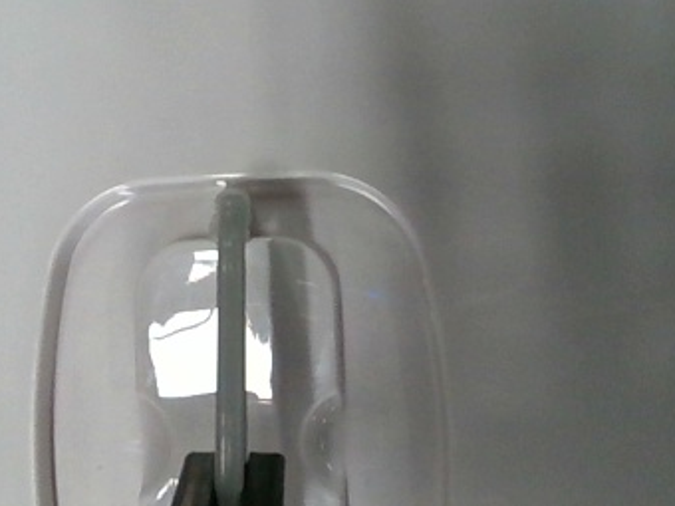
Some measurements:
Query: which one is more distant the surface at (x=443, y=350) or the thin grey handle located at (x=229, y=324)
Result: The surface at (x=443, y=350)
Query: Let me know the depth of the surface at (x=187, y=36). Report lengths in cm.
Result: 25.8 centimetres
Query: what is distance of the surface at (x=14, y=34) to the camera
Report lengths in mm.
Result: 261 millimetres
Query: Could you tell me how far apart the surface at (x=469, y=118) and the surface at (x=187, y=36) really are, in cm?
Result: 9.9 centimetres
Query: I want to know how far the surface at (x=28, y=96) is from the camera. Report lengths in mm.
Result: 261 millimetres
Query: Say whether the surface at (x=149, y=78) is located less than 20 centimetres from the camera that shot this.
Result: No
